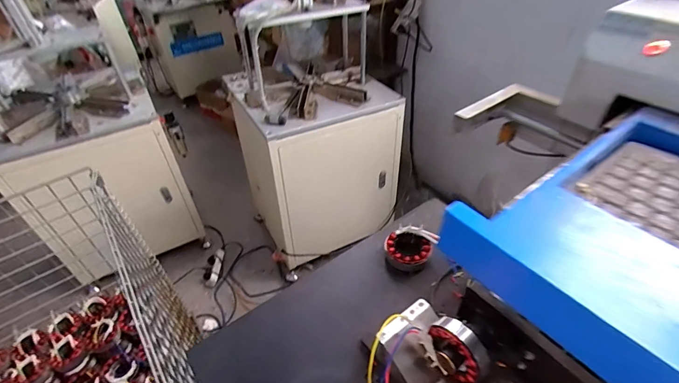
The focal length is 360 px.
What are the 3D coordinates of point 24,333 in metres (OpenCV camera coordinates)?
(-0.909, 0.408, 1.039)

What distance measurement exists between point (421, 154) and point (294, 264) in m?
0.956

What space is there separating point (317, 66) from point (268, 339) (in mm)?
1255

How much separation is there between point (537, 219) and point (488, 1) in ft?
4.773

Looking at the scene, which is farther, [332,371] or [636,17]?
[332,371]

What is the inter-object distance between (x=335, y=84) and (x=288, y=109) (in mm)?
259

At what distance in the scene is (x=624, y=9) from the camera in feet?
1.401

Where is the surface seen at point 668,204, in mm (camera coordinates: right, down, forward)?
(287, 11, 315)

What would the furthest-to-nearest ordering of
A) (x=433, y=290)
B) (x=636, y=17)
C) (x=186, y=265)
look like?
(x=186, y=265), (x=433, y=290), (x=636, y=17)

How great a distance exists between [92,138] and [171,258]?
0.619 metres

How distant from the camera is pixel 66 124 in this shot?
1288 mm

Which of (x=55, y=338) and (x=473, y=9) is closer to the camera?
(x=55, y=338)

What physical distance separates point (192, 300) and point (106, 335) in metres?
0.526

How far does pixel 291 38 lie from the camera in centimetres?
175.1

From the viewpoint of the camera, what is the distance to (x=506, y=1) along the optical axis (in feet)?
4.580

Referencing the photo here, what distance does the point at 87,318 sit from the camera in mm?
1060

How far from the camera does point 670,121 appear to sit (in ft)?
1.250

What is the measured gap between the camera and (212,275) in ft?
5.360

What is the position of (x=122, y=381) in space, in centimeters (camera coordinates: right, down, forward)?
(-57.9, 50.8, 96.4)

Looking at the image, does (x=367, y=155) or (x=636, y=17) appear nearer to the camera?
(x=636, y=17)

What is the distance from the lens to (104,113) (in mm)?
1387

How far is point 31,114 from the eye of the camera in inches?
54.72

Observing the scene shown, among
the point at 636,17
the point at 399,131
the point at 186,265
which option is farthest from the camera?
the point at 186,265
